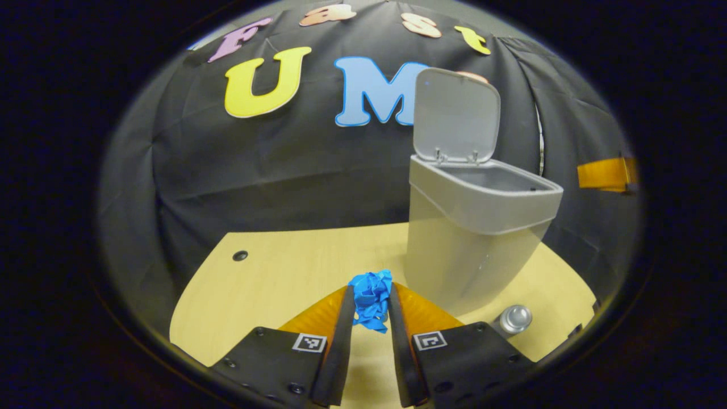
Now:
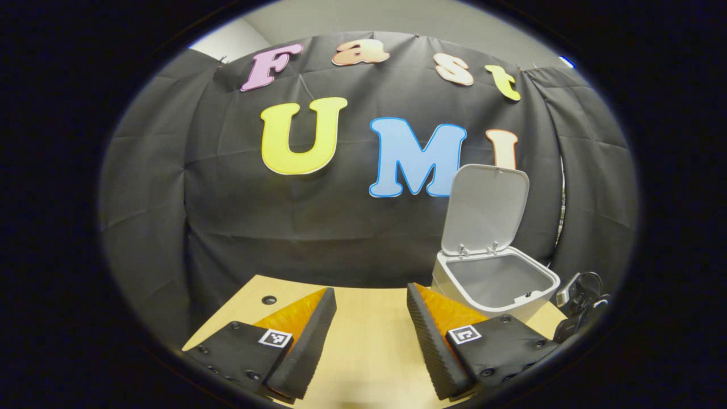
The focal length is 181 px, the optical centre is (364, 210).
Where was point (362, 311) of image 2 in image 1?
[339, 253]
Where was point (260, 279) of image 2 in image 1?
[231, 236]
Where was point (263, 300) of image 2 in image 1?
[234, 257]
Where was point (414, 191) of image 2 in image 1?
[383, 119]
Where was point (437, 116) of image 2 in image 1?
[403, 56]
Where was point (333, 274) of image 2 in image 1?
[305, 216]
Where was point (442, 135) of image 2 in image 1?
[408, 71]
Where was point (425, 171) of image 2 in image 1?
[393, 101]
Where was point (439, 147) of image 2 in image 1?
[407, 81]
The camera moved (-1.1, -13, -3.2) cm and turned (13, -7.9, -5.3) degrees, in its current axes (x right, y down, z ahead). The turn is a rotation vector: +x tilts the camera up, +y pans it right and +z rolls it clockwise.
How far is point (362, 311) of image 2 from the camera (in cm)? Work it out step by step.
Match in image 1: (339, 253)
Lens distortion: too large to triangulate
Estimated depth: about 50.9 cm
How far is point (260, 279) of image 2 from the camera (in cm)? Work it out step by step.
Match in image 1: (231, 236)
Lens distortion: too large to triangulate
Estimated depth: about 64.0 cm
